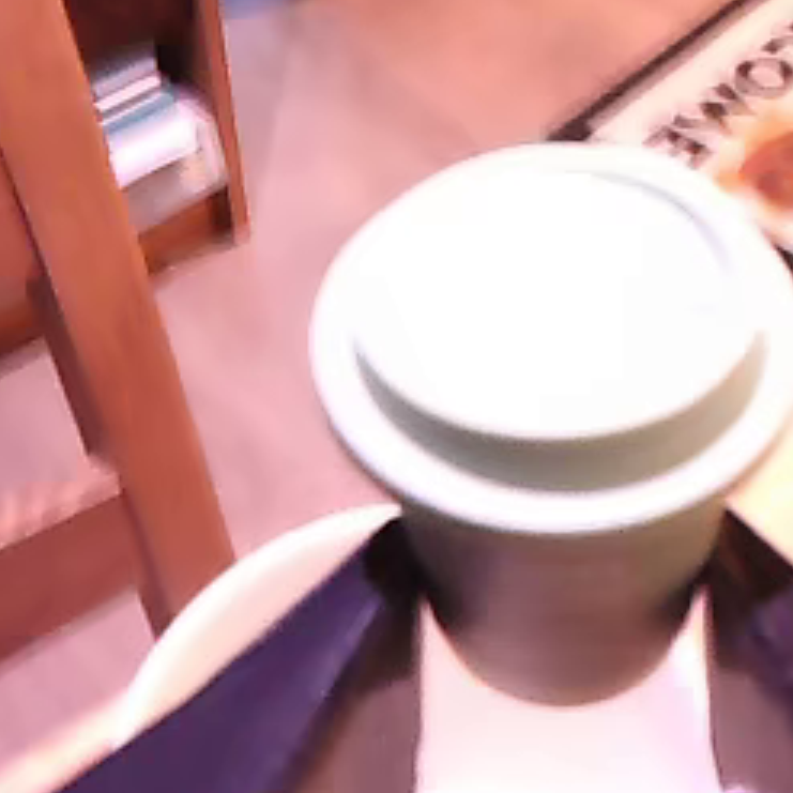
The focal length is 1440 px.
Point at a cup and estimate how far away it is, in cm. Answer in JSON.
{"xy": [563, 345], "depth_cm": 10.1}
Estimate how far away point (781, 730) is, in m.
0.094
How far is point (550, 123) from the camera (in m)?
1.594
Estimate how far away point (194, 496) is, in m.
0.487
